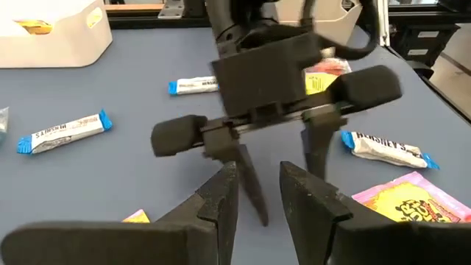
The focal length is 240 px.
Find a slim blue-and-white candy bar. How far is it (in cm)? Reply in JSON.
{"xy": [61, 135], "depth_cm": 26.2}
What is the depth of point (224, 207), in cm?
6.7
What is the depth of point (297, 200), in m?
0.082
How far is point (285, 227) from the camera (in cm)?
19.8
